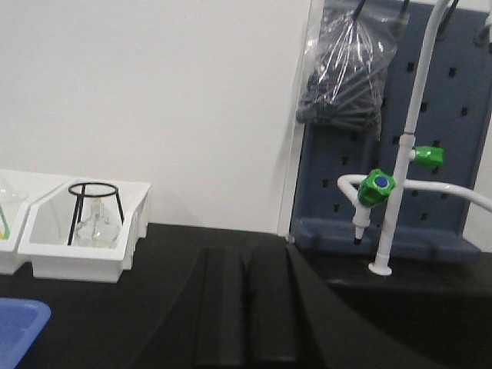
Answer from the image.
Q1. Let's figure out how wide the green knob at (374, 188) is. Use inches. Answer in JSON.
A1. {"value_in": 1.5}

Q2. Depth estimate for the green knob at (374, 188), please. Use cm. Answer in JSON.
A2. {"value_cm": 51.1}

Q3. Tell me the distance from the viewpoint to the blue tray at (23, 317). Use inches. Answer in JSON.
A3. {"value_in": 19.0}

